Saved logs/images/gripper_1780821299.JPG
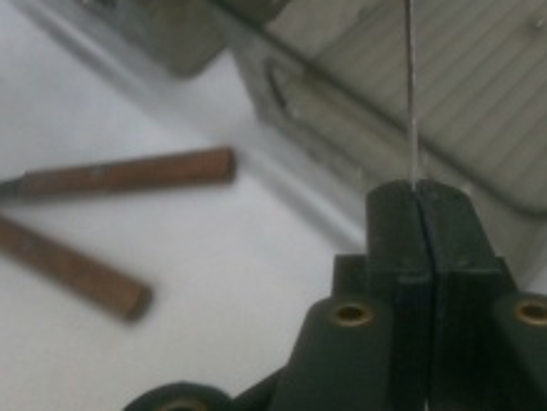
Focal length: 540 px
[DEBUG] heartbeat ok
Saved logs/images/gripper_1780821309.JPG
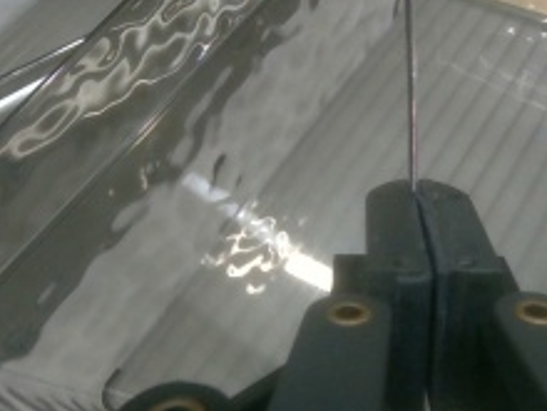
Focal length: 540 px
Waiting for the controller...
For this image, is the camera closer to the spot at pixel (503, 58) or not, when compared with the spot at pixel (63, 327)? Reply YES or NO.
NO
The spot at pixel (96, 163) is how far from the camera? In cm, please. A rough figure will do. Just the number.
22
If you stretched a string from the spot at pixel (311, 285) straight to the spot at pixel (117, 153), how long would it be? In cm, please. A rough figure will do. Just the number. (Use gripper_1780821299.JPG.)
12
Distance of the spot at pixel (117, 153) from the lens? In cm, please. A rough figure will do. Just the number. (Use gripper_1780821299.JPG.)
27
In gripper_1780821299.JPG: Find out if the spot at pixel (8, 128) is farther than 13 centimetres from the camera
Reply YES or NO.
YES
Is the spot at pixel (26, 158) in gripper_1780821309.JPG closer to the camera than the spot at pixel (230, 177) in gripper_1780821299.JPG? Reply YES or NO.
YES
